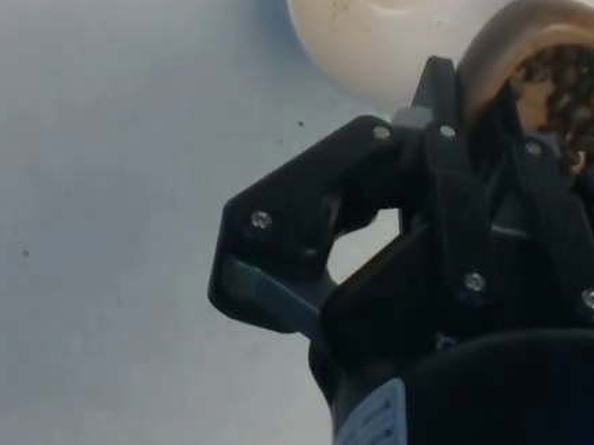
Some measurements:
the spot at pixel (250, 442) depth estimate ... 54 cm
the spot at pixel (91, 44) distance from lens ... 41 cm
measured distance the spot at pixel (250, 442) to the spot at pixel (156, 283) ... 13 cm
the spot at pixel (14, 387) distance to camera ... 50 cm
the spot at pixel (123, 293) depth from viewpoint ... 48 cm
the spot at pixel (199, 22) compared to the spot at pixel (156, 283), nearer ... The spot at pixel (199, 22)
